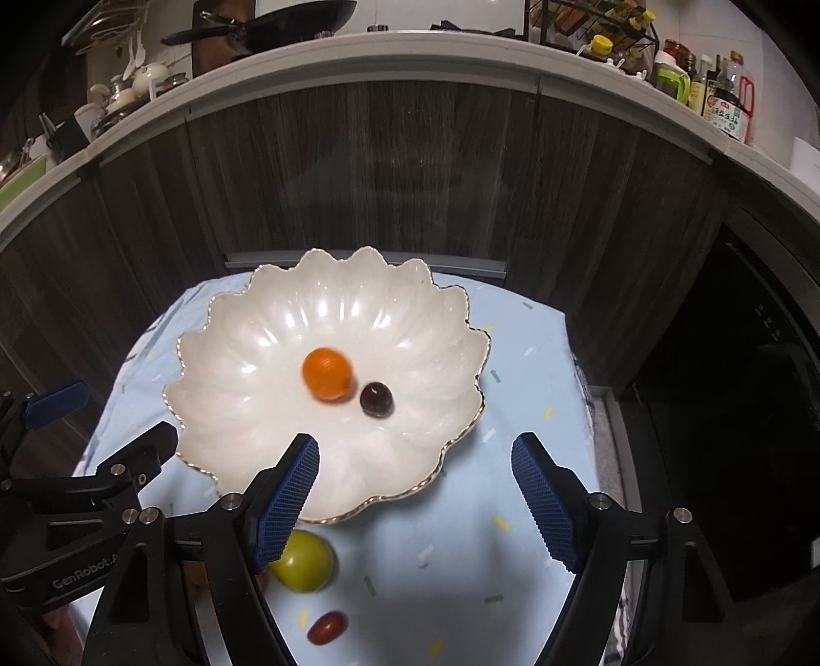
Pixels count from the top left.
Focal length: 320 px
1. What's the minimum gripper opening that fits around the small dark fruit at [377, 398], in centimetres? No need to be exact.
~3 cm
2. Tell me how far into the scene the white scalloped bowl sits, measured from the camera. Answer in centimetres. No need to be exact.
~28 cm
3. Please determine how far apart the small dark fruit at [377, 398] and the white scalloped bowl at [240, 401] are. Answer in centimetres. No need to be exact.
~14 cm
